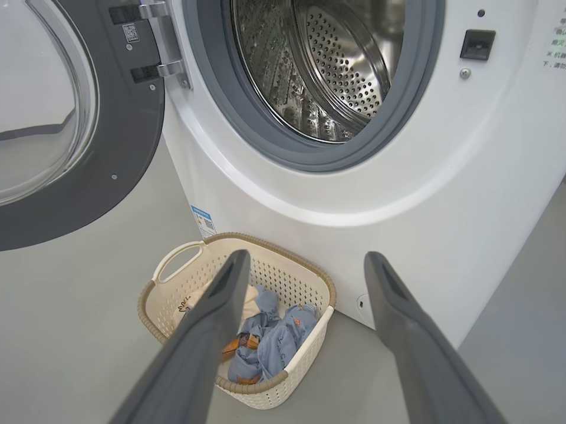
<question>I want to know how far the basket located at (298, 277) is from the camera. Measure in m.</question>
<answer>0.506</answer>
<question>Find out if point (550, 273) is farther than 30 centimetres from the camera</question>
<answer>Yes.</answer>
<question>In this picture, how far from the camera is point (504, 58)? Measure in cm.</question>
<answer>20.3</answer>
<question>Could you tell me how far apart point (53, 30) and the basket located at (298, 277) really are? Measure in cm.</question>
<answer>46.3</answer>
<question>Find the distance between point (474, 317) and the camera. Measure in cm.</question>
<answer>33.8</answer>
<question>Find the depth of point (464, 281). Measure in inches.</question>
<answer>12.5</answer>
